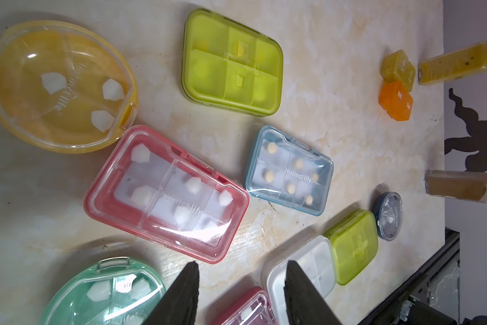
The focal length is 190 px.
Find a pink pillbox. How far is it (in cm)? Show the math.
Position in the image: (168, 193)
Endpoints: (104, 165), (237, 228)
Apparent size = √((237 - 104)² + (228 - 165)²) = 147 px
True size ≈ 11.5 cm
Depth = focal length · true size / apparent size = 190 · 11.5 / 147 = 14.9 cm
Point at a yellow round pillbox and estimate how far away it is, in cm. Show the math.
Position in the image: (58, 86)
Endpoints: (36, 145), (85, 29)
Apparent size = √((85 - 36)² + (145 - 29)²) = 126 px
True size ≈ 7.4 cm
Depth = focal length · true size / apparent size = 190 · 7.4 / 126 = 11.2 cm
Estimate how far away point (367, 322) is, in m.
0.317
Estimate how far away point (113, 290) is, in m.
0.140
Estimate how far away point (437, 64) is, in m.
0.361
